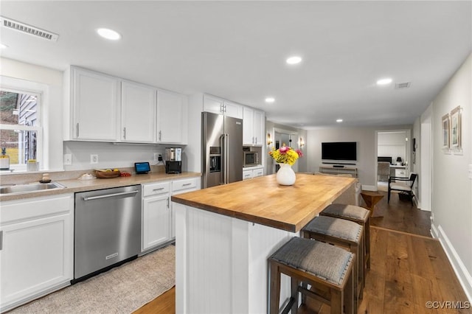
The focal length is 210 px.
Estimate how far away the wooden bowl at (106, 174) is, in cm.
257.6
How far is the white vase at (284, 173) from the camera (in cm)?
195.4
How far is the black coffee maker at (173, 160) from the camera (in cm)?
315.4
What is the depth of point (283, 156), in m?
1.941
